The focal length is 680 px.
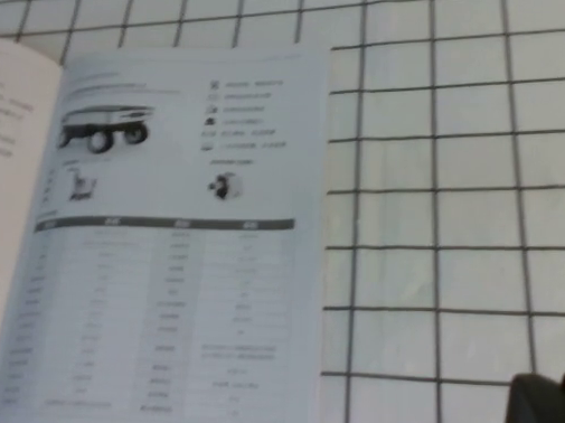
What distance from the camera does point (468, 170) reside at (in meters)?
0.43

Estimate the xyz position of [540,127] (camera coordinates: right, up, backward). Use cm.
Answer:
(16.2, 5.3, -43.1)

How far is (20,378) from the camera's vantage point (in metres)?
0.42

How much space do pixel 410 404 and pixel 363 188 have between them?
5.49 inches

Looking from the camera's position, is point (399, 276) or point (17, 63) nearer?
point (399, 276)

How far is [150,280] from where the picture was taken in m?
0.43

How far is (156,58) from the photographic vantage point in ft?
1.72

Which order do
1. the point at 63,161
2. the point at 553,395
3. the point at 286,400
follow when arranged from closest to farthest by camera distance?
the point at 553,395 → the point at 286,400 → the point at 63,161

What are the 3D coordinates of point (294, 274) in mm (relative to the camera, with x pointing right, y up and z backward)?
(8, -39, -414)

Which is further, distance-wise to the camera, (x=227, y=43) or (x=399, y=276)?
(x=227, y=43)

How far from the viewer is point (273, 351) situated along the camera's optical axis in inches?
15.49

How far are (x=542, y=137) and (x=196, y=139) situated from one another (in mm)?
228

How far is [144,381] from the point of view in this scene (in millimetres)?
400

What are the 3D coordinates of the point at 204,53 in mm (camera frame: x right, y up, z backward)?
(-59, 118, -516)

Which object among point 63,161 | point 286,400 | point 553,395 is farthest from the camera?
point 63,161

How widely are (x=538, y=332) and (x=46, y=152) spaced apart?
0.35 m

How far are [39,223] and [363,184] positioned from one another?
0.22m

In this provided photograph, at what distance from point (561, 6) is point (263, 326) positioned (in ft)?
0.98

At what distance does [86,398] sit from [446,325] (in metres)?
0.21

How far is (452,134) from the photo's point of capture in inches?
17.31

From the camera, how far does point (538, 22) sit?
47.1 cm

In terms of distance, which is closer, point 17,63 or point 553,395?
point 553,395

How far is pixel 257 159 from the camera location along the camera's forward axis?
0.46m
